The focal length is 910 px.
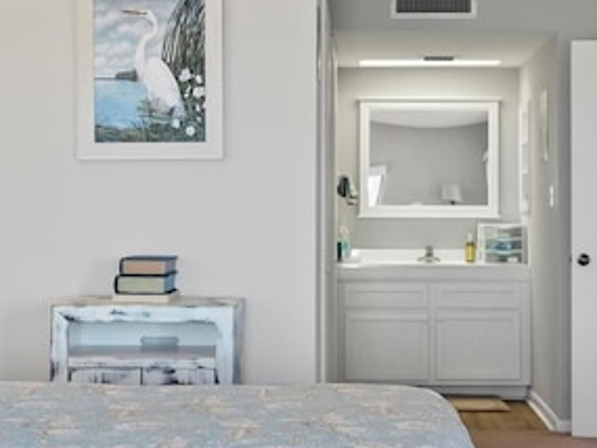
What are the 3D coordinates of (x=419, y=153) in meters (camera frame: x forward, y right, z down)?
(6.30, 0.85, -0.49)

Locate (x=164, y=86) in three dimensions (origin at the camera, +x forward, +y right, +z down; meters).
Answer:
(3.69, -0.53, -0.55)

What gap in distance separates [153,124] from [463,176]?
3094mm

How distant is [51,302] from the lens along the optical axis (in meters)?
3.72

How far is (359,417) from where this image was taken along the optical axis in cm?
213

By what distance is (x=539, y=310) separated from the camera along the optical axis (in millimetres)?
5433

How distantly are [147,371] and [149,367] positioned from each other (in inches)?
0.7

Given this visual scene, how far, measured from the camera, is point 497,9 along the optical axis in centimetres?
477

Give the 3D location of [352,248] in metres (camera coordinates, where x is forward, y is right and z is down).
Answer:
(6.30, 0.38, 0.17)

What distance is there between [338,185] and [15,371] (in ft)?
9.17

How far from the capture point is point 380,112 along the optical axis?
20.7 feet

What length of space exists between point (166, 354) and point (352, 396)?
1298 mm

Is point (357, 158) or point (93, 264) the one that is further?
point (357, 158)

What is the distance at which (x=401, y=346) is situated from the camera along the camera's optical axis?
5718 mm

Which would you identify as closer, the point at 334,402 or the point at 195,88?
the point at 334,402

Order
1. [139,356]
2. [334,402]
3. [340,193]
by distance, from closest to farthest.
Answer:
[334,402]
[139,356]
[340,193]

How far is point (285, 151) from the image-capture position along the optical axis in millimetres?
3674

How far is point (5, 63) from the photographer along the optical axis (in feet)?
12.4

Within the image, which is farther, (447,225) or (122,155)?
(447,225)

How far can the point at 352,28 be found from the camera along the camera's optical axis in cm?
489

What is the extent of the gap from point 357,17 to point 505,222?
2.05 metres

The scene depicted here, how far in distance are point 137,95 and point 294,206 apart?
2.53 ft

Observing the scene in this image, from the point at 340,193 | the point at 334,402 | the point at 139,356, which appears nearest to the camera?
the point at 334,402
